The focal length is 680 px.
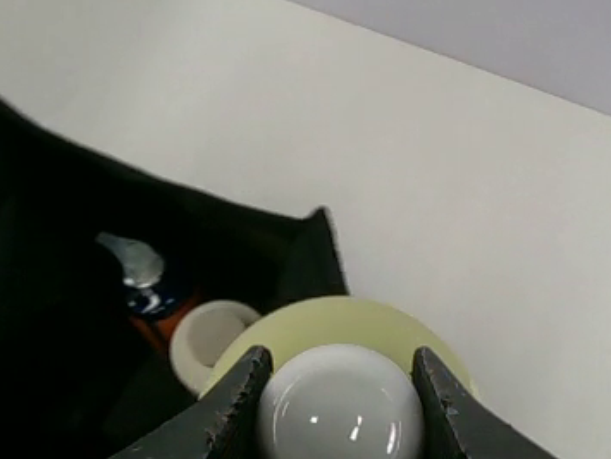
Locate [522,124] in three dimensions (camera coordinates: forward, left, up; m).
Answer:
(0.701, -0.229, 0.111)

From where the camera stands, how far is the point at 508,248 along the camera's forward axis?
25.21 inches

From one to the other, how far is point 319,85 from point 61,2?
0.306 metres

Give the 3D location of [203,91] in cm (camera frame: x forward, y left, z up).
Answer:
(72.3, 10.5, 14.3)

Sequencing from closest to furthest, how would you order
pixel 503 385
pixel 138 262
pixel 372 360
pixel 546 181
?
pixel 372 360, pixel 138 262, pixel 503 385, pixel 546 181

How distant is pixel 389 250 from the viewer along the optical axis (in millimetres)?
641

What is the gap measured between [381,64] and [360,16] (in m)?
0.059

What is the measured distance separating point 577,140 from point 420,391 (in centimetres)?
64.2

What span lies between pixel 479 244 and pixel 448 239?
0.100 feet

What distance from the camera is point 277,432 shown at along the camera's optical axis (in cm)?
11.3

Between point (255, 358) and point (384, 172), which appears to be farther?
point (384, 172)

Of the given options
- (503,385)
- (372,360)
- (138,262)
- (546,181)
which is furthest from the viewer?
(546,181)

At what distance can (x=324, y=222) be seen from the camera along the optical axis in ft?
1.110

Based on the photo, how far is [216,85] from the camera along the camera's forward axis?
28.60 inches

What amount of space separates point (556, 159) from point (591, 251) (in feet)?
0.350

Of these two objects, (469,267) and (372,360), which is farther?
(469,267)

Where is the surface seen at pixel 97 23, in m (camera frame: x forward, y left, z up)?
(0.765, 0.226, 0.225)

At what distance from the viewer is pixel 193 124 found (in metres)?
0.706

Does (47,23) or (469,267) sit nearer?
(469,267)

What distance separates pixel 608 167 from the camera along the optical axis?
678mm

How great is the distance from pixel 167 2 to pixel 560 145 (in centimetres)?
45.8

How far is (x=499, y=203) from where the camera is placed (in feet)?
2.171

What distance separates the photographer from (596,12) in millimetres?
605
